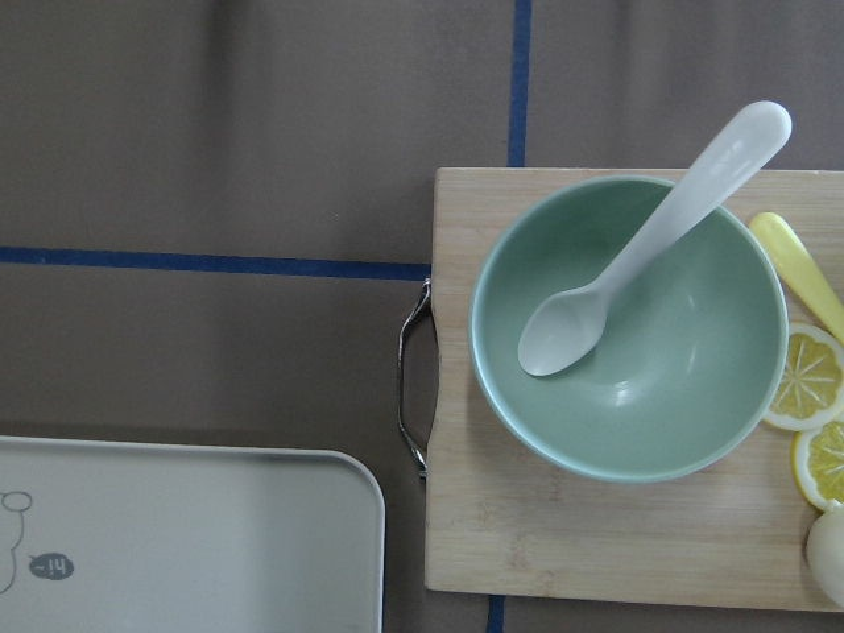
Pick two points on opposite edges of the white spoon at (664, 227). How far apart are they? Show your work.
Physical span ≈ 16.0 cm
Edge pixels: (524, 368), (784, 108)
Span in the image = √((784 - 524)² + (368 - 108)²) = 368 px
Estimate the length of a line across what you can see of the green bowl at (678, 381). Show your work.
Physical span ≈ 13.5 cm
Edge pixels: (486, 262), (770, 398)
Span in the image = √((770 - 486)² + (398 - 262)²) = 315 px
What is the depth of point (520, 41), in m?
0.364
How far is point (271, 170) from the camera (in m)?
0.371
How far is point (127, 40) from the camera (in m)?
0.381
